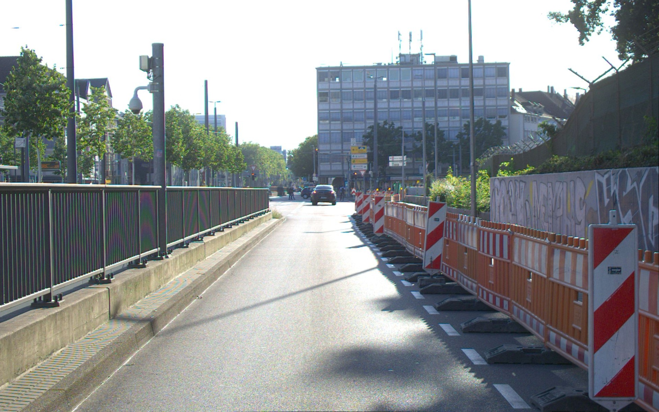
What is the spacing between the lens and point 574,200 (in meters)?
22.2

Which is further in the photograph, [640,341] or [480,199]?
[480,199]

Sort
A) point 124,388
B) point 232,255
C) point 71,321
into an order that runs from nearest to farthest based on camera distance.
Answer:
1. point 124,388
2. point 71,321
3. point 232,255

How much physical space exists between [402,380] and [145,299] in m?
4.83

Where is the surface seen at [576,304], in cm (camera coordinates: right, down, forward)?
(201, 82, 947)

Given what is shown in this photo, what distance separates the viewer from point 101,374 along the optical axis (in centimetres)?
871

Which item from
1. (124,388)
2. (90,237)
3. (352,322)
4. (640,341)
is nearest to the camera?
(640,341)

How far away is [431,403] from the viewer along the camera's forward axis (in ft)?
27.4

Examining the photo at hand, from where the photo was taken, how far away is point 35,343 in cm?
839

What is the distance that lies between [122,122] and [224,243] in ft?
80.9

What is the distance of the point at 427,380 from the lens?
9.19 meters

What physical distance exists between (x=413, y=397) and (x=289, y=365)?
5.23ft

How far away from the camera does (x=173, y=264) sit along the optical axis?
15.8 meters

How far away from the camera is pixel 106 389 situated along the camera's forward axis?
8573mm

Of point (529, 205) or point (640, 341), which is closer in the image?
point (640, 341)

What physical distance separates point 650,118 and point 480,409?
16510 mm

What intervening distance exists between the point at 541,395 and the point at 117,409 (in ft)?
10.1

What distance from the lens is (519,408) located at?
26.7 ft

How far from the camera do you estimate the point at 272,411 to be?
25.8 feet

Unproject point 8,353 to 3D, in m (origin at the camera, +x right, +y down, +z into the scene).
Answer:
(-2.08, 0.99, 7.69)

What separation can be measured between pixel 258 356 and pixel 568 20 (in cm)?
4341

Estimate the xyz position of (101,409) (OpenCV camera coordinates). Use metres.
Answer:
(-1.53, 1.40, 7.99)

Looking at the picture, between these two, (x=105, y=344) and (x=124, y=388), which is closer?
(x=124, y=388)
